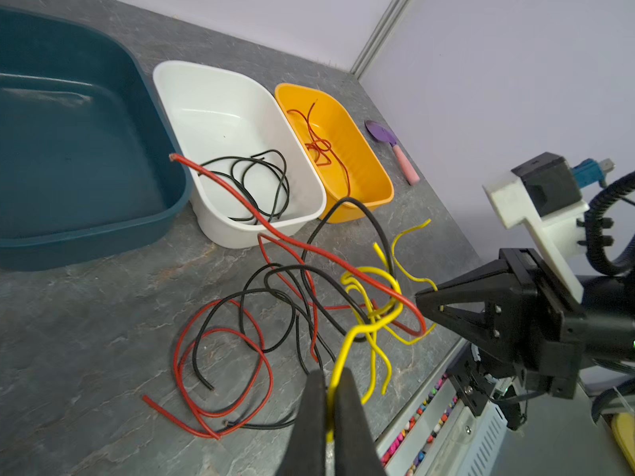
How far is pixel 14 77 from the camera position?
0.286 meters

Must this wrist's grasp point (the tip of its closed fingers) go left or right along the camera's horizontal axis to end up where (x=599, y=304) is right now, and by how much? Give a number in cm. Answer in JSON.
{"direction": "right", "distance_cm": 19.1}

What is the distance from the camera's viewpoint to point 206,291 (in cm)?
28.8

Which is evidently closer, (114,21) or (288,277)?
(288,277)

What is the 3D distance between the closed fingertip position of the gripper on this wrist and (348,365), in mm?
255

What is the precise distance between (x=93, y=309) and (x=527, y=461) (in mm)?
597

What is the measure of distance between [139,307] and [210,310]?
0.202 ft

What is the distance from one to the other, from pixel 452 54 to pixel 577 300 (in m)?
0.711

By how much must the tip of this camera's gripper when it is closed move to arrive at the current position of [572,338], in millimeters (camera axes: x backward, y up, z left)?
(-70, -9, -159)

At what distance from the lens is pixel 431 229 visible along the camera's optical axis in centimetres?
60.0

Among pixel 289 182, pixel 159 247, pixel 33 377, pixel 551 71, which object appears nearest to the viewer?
pixel 33 377

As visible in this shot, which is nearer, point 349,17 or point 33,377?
point 33,377

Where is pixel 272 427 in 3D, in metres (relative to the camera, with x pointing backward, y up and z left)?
(-0.256, -0.166, 0.042)

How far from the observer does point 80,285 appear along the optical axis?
9.37 inches

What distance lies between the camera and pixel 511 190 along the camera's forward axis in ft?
0.585

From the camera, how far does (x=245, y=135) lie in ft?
1.423

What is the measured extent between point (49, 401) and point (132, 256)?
11.6 cm

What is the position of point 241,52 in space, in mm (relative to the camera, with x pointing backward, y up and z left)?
(-557, 363, 157)

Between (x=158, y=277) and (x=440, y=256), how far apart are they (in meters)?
0.514

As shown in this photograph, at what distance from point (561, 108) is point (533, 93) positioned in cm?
6.2

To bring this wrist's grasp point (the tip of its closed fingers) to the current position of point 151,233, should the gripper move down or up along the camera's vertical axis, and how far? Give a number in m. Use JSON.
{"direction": "up", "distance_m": 0.053}

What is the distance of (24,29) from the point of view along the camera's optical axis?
0.270 metres

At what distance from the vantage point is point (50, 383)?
7.94 inches

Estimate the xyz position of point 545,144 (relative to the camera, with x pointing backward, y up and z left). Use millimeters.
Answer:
(-573, 192, -500)

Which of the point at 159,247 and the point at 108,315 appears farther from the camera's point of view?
the point at 159,247

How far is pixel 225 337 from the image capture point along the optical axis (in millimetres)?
275

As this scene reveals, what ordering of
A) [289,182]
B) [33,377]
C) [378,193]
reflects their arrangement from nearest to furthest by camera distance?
[33,377] < [289,182] < [378,193]
